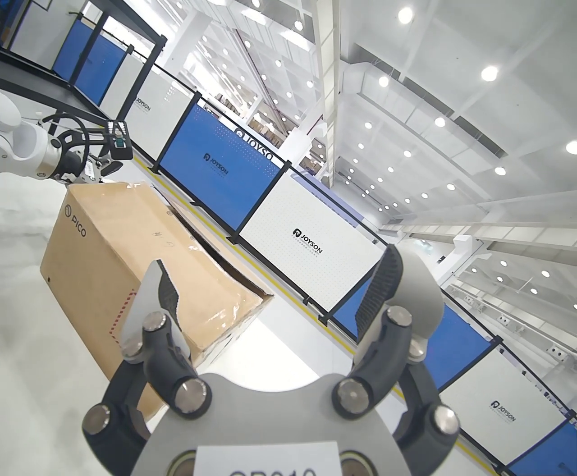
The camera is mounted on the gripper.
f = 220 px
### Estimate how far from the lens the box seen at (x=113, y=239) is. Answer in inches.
About 11 inches.

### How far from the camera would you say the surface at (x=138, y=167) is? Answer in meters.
About 2.41 meters.

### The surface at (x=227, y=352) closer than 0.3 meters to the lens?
No.

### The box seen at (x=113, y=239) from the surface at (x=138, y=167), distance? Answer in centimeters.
About 269 centimeters.

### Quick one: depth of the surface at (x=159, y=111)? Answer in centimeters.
About 269 centimeters.

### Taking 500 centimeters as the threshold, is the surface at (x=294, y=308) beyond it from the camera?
No.

